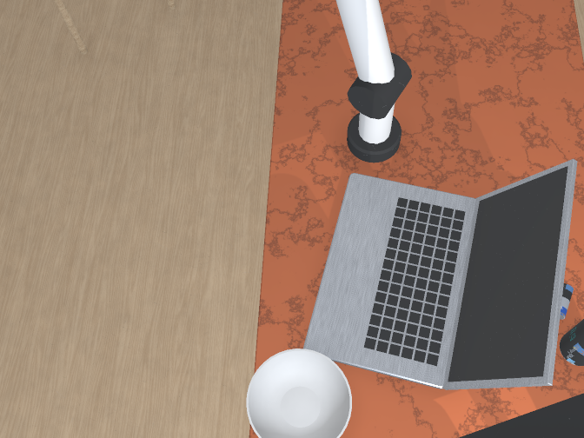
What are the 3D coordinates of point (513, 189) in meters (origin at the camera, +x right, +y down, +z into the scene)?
(0.341, -0.046, 1.025)

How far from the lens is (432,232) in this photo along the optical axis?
1.08m

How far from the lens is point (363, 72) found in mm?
973

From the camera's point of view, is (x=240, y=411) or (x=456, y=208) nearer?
(x=456, y=208)

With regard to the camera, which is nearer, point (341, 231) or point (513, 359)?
point (513, 359)

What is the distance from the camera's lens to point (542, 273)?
0.89m

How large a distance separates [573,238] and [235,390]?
44.97 inches

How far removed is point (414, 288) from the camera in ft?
3.42

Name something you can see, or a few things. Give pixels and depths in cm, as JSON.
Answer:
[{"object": "bowl", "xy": [299, 396], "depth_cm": 98.8}, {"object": "laptop", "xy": [447, 282], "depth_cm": 104.2}]

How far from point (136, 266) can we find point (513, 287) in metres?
1.42

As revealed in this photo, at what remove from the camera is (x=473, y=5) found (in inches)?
50.81

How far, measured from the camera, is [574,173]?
0.93 metres

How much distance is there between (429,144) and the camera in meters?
1.16

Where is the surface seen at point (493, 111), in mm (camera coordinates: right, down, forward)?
(359, -192, 1186)

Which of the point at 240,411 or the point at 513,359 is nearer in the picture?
the point at 513,359

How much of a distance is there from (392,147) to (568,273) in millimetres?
347

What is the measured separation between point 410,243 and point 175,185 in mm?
1289

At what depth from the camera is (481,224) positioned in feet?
3.48
